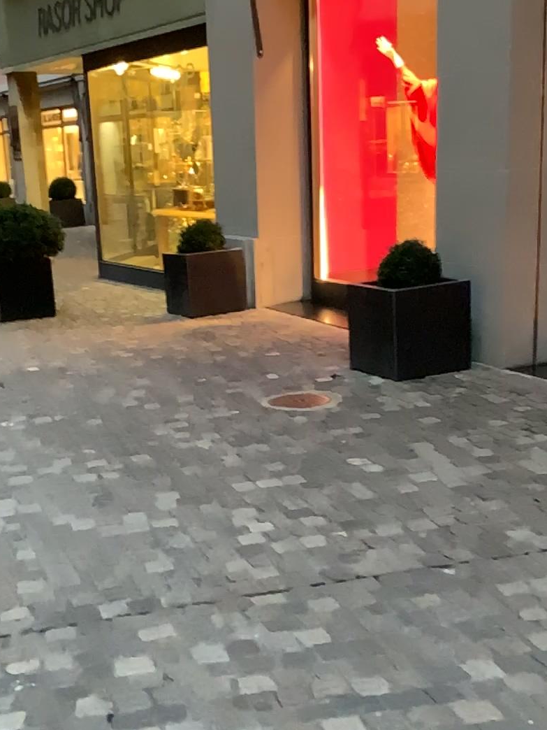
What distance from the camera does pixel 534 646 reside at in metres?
2.87

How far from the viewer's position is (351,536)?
375 cm

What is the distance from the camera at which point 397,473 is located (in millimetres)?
4414

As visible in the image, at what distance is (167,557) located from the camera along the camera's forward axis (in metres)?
3.62

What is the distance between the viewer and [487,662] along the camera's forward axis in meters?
2.79

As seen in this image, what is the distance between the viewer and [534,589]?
10.7 ft

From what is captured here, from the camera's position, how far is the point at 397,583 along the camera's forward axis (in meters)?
3.34

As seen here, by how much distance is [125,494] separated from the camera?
4.30 meters
